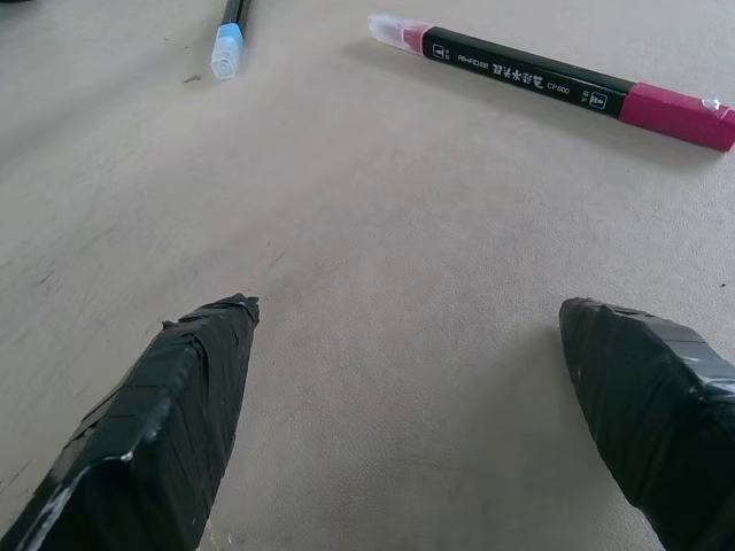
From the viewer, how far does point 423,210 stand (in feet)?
0.42

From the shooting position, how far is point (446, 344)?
10.3cm

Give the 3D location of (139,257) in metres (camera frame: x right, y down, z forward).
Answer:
(-0.066, -0.005, 0.134)

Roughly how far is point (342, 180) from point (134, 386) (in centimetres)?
9.5

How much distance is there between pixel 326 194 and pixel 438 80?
6.4 centimetres

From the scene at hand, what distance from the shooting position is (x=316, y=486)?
8.8 centimetres

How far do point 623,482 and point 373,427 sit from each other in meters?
0.04

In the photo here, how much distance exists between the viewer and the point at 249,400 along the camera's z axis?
101 millimetres

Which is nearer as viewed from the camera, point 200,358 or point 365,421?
point 200,358

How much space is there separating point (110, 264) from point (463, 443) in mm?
111

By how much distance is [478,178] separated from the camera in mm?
134

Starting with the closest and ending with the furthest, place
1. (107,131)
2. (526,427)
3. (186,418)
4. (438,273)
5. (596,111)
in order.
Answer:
1. (186,418)
2. (526,427)
3. (438,273)
4. (596,111)
5. (107,131)

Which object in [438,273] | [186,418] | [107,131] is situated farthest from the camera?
[107,131]

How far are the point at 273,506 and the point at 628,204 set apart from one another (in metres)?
0.11

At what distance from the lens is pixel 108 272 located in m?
0.13

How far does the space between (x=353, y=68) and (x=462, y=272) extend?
105mm

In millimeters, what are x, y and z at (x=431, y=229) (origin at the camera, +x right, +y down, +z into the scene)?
(19, -13, 124)

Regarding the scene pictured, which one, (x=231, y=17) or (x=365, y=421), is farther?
(x=231, y=17)

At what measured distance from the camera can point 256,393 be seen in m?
0.10

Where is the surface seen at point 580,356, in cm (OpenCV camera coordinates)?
(4.3, 1.6, 8.9)

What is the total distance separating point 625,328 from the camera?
0.07 m

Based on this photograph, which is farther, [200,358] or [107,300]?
[107,300]

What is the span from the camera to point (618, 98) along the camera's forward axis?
0.14 meters
